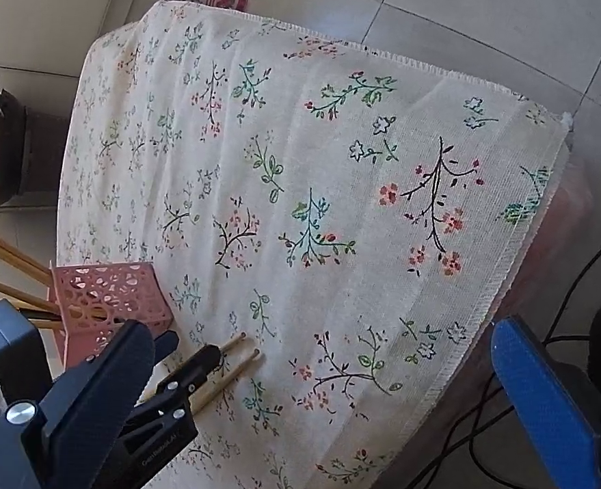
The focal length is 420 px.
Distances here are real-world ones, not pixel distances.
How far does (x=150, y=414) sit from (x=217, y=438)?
122 mm

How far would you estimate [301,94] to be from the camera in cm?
23.5

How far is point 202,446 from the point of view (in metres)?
0.349

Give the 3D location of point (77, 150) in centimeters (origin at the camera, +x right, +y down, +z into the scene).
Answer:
(-34.0, -13.4, 56.4)

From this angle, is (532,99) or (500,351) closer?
(500,351)

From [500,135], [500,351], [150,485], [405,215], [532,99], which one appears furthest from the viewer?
[150,485]

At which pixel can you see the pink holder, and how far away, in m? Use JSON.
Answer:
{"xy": [106, 302], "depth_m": 0.330}

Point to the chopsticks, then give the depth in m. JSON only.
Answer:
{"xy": [229, 370], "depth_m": 0.302}

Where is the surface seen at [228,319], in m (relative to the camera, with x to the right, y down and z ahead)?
(-0.052, 0.054, 0.301)

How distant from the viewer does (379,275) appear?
203 millimetres

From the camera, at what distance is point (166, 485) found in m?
0.427

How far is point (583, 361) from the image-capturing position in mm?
338

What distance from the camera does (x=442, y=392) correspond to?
18.7 cm

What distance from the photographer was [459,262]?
17.1 centimetres

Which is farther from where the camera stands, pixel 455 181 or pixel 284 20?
pixel 284 20

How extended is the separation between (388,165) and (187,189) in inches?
7.65

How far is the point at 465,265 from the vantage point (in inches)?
6.67

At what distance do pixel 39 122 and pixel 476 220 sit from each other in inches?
46.81

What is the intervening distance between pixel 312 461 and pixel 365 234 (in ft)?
0.487
